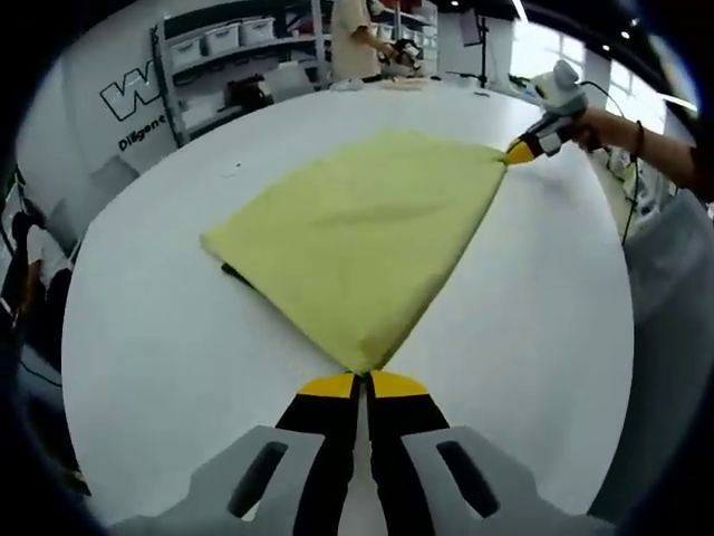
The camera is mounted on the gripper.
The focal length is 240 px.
[request] camera to the yellow garment seen at (357, 229) distance pls
1. 8 in
2. 1 in
3. 2 in
4. 4 in
[reply] 1
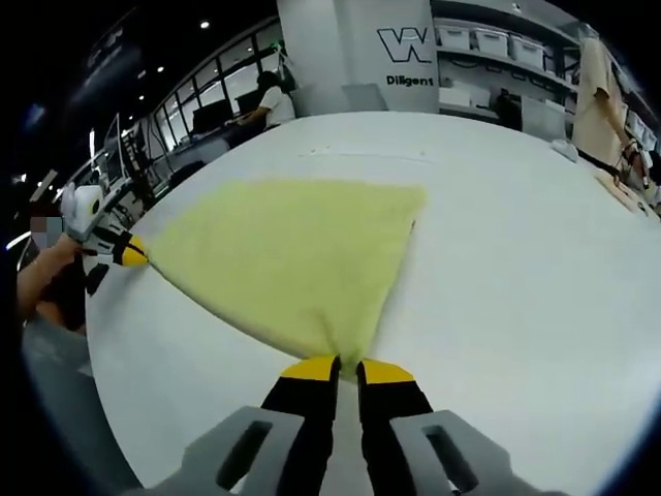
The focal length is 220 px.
[request] camera to point (416, 95) distance pls
1. 40 in
2. 124 in
3. 70 in
4. 22 in
[reply] 3
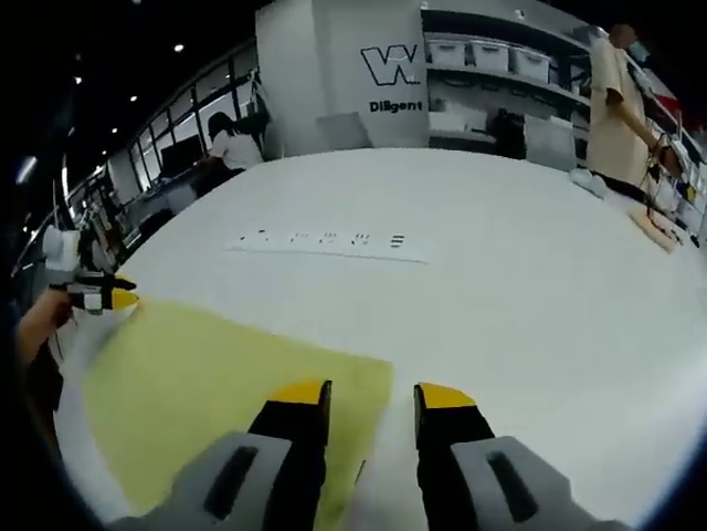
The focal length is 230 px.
[request] camera to point (430, 402) distance pls
1. 3 in
2. 6 in
3. 12 in
4. 2 in
[reply] 1
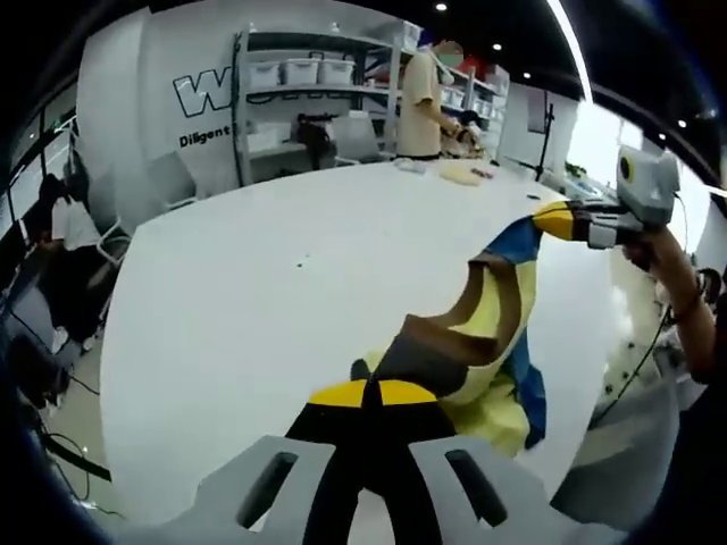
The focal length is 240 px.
[request] camera to the bench seen at (284, 284) distance pls
1. 8 in
2. 16 in
[reply] 2
